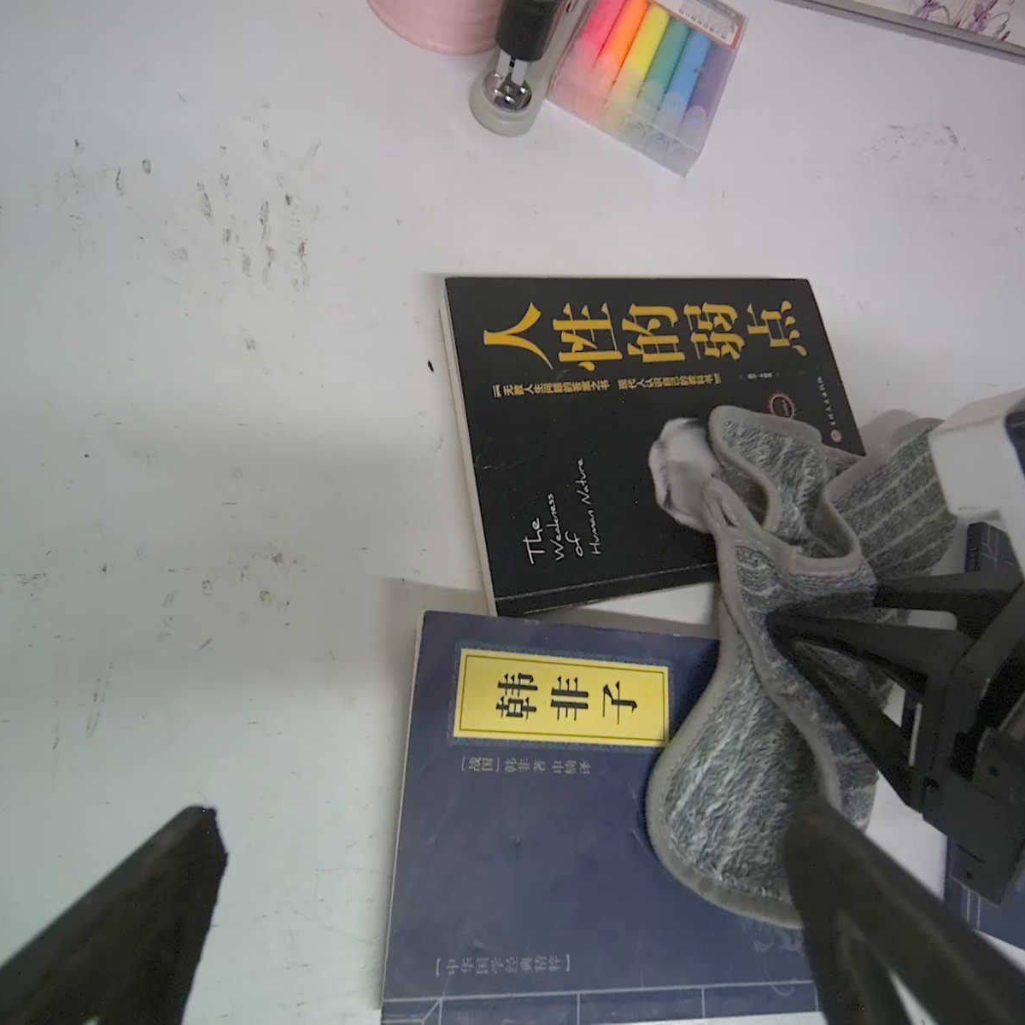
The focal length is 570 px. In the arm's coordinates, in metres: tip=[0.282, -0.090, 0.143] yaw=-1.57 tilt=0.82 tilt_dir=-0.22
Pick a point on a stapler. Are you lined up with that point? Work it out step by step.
Stapler: pixel (518, 54)
Where the gripper would land, going straight down: (431, 766)
Offset right in the image ≈ 0.029 m
Offset up in the image ≈ 0.317 m
Image right, in the arm's axes = (cos(yaw), sin(yaw)) = (cos(-1.57), sin(-1.57)) = (0.001, -1.000)
Image up, in the arm's axes = (-sin(yaw), cos(yaw)) = (1.000, 0.001)
Move = offset right * image right + offset up * image up = 0.029 * (0.001, -1.000) + 0.317 * (1.000, 0.001) = (0.317, -0.029) m
Target = tip + move = (0.282, -0.090) + (0.317, -0.029) = (0.599, -0.119) m
Distance to move = sqrt(0.317^2 + (-0.029)^2) = 0.318 m
Lined up (within 0.02 m)? 0.318 >= 0.02, so no
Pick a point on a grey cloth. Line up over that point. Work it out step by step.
Grey cloth: pixel (726, 799)
Where the gripper would land, going straight down: (431, 766)
Offset right in the image ≈ 0.122 m
Offset up in the image ≈ -0.014 m
Image right, in the arm's axes = (cos(yaw), sin(yaw)) = (cos(-1.57), sin(-1.57)) = (0.001, -1.000)
Image up, in the arm's axes = (-sin(yaw), cos(yaw)) = (1.000, 0.001)
Move = offset right * image right + offset up * image up = 0.122 * (0.001, -1.000) + (-0.014) * (1.000, 0.001) = (-0.014, -0.122) m
Target = tip + move = (0.282, -0.090) + (-0.014, -0.122) = (0.268, -0.212) m
Distance to move = sqrt((-0.014)^2 + (-0.122)^2) = 0.123 m
Lined up before moving (within 0.02 m)? 0.123 >= 0.02, so no
